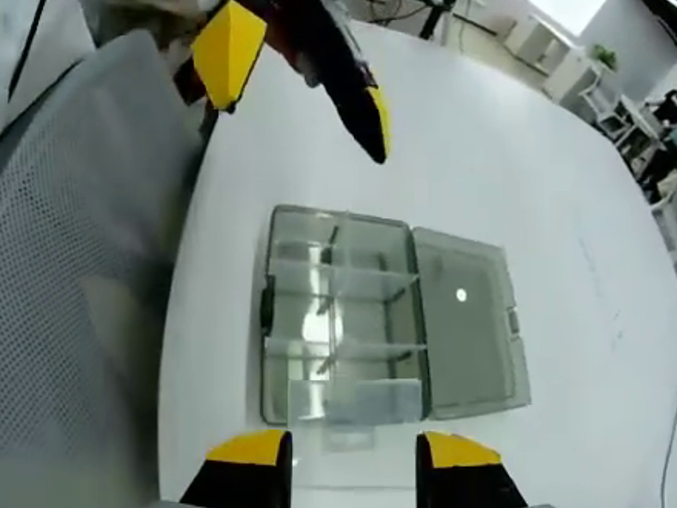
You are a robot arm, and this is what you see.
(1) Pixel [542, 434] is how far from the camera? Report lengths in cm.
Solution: The estimated depth of pixel [542, 434] from the camera is 25.7 centimetres.
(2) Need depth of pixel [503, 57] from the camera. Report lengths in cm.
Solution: In camera coordinates, pixel [503, 57] has a depth of 320.8 centimetres.
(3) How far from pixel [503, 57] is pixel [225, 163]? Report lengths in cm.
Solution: Pixel [503, 57] lies at a distance from pixel [225, 163] of about 437.1 centimetres.
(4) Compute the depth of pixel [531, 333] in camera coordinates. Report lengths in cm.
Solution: The distance between the lens and pixel [531, 333] is 31.5 centimetres.
